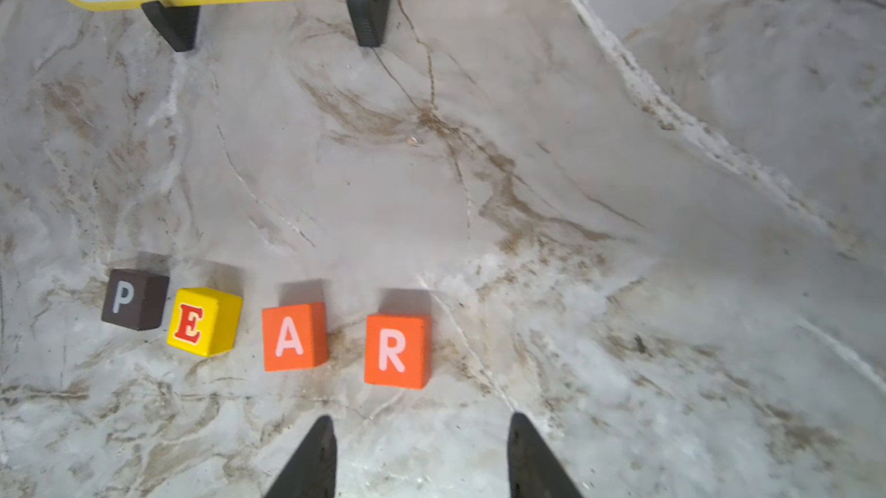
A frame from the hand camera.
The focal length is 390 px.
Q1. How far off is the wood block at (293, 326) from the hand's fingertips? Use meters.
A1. 0.121

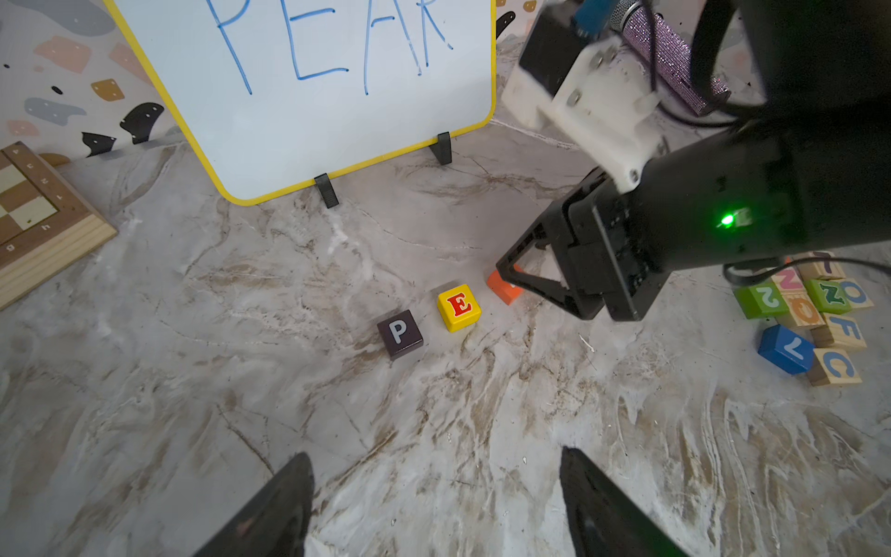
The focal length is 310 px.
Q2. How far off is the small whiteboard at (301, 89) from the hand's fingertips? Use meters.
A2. 0.301

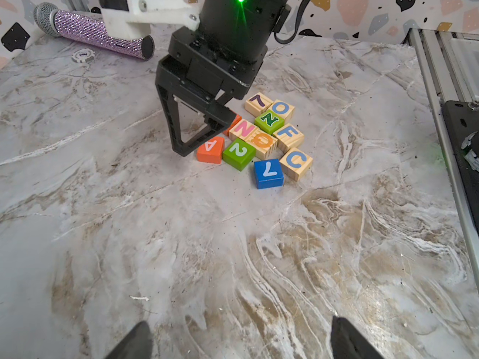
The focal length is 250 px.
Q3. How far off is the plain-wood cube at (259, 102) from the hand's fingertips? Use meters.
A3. 0.311

